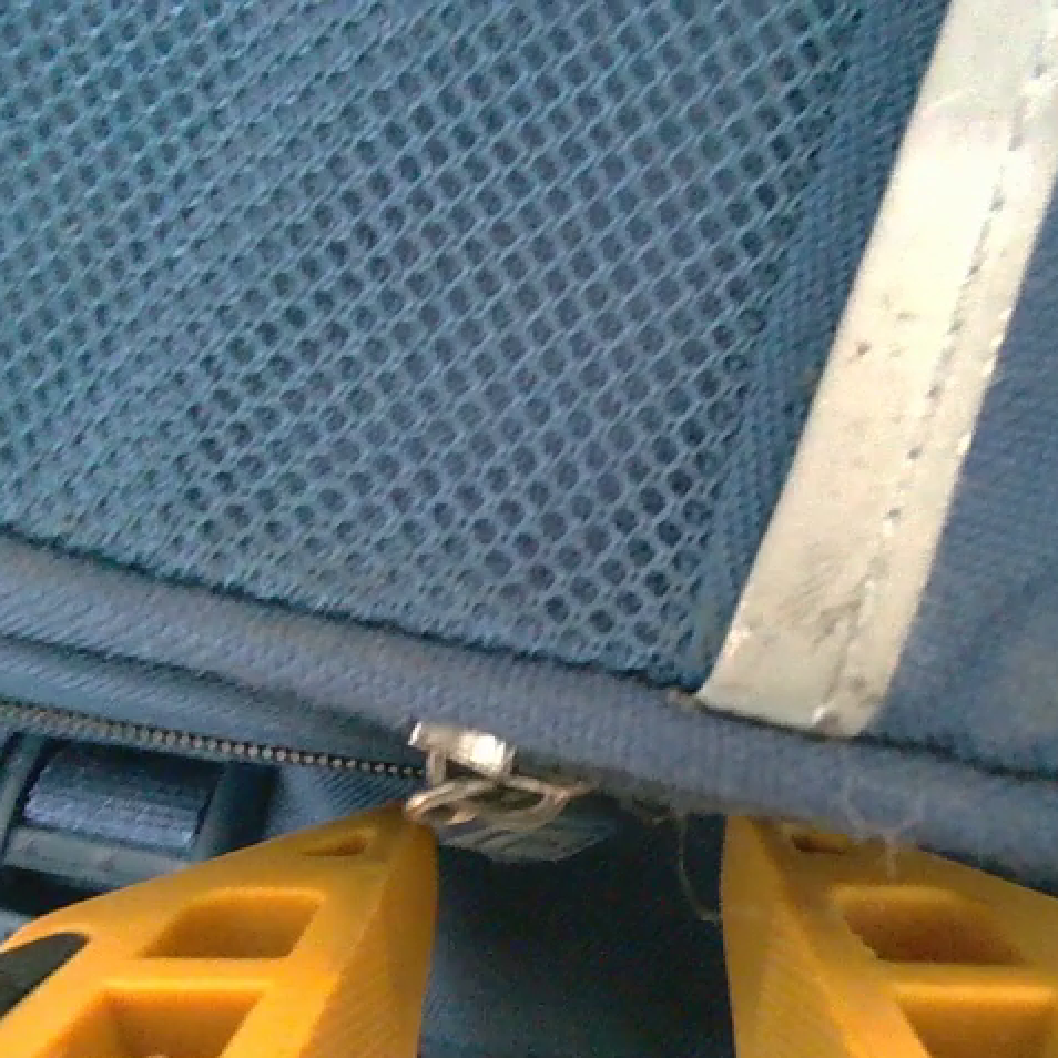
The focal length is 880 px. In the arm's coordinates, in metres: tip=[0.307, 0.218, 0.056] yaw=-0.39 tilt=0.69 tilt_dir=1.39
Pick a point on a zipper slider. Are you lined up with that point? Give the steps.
Zipper slider: pixel (455, 808)
Spot straight below the gripper: (582, 842)
Gap right in the image: about -0.008 m
Gap up in the image: about 0.005 m
Image right, in the arm's axes = (cos(yaw), sin(yaw)) = (cos(-0.39), sin(-0.39)) = (0.925, -0.380)
Image up, in the arm's axes = (-sin(yaw), cos(yaw)) = (0.380, 0.925)
Move = gap right * image right + gap up * image up = -0.008 * (0.925, -0.380) + 0.005 * (0.380, 0.925) = (-0.006, 0.008) m
Target = tip + move = (0.307, 0.218) + (-0.006, 0.008) = (0.301, 0.226) m
Distance to move = sqrt((-0.006)^2 + 0.008^2) = 0.010 m
Lined up (within 0.02 m)? 0.010 < 0.02, so yes
